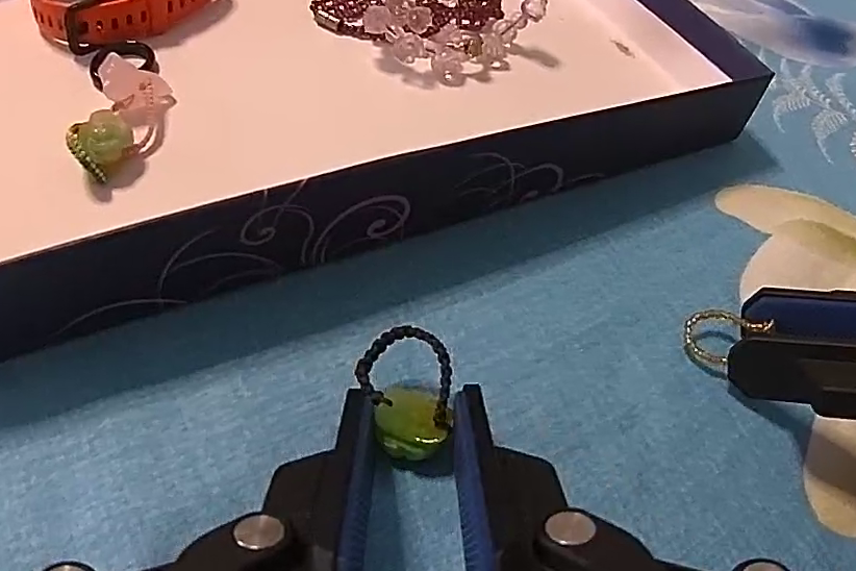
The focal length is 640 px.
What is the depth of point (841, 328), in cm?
13.3
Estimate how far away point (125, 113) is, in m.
0.17
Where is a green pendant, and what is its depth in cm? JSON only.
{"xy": [410, 436], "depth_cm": 12.3}
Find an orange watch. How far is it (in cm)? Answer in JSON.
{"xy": [92, 17], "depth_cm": 18.4}
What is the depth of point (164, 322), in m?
0.14
